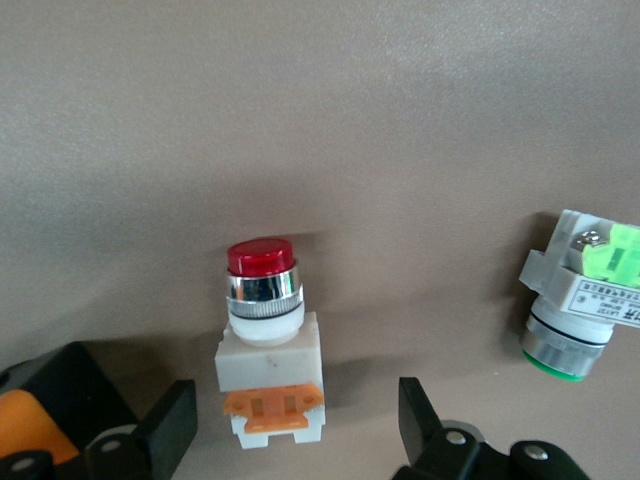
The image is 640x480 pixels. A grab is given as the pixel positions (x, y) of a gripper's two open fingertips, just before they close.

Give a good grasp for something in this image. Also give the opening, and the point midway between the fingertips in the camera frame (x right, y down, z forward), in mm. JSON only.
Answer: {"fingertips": [[199, 343], [345, 333]], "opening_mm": 59, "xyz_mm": [-20, 38, 156]}

